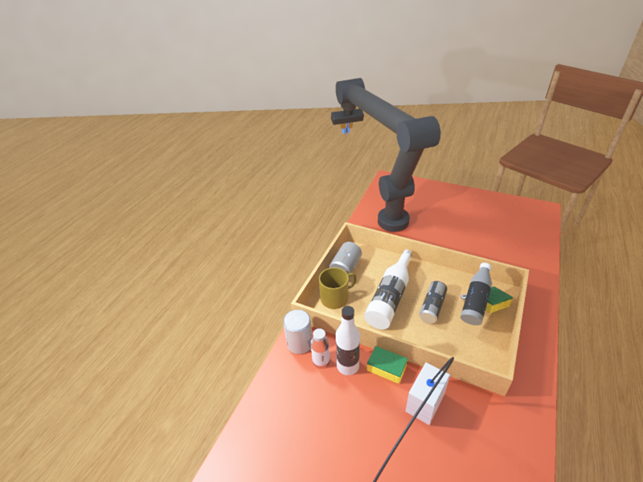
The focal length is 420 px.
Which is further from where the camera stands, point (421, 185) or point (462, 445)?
point (421, 185)

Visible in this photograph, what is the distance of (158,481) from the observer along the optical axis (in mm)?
1547

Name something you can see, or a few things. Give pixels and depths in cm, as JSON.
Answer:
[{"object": "bottle", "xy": [348, 343], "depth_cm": 101.9}, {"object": "mug", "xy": [334, 281], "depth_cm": 131.9}, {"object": "can", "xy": [433, 302], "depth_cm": 121.2}]

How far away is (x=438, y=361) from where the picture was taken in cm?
108.0

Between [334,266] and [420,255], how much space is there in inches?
11.78

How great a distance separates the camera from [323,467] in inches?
37.12

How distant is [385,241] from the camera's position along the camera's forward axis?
1.436 metres

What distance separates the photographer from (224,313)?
212.5 cm

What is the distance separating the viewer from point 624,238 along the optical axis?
94.86 inches

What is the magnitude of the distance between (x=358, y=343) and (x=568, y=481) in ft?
3.549

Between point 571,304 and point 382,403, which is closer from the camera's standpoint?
point 382,403

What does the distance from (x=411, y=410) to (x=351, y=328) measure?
24.3 cm

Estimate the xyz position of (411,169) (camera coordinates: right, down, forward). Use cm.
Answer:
(28.3, -22.7, 132.7)

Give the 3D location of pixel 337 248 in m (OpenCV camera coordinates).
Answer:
(0.054, 0.026, 1.438)

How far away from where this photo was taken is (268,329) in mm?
2039

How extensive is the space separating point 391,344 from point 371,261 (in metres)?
0.367

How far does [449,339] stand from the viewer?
1.179m

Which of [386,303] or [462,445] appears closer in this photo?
[462,445]
